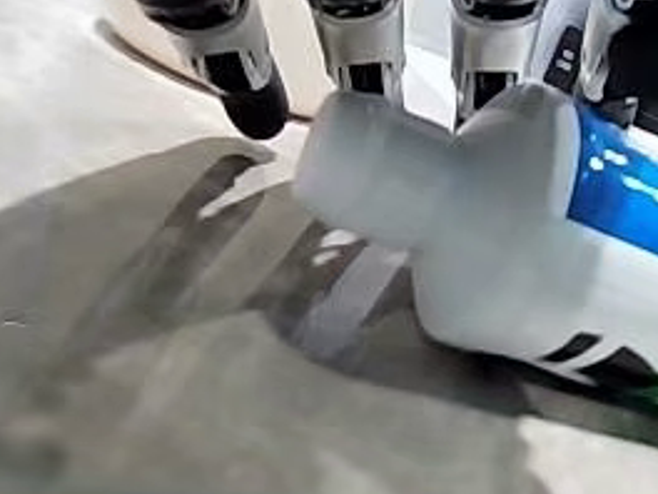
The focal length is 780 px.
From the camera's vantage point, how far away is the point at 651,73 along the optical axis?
61 millimetres

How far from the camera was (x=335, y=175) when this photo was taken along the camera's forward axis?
0.15m

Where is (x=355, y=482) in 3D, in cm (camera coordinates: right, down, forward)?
(0.5, 4.1, 13.3)

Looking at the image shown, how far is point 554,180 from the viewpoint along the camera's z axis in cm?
14.8

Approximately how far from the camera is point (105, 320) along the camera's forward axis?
0.15 metres

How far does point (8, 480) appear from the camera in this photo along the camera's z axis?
117 mm

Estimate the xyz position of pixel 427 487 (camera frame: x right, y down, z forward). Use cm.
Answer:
(1.7, 4.3, 13.5)

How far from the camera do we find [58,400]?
0.13 meters

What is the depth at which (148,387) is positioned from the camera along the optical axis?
13.9 cm

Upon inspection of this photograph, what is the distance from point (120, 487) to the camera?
121 millimetres

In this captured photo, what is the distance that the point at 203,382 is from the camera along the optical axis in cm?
14.2

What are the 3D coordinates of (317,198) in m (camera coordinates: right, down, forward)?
(-0.002, -0.009, 0.154)
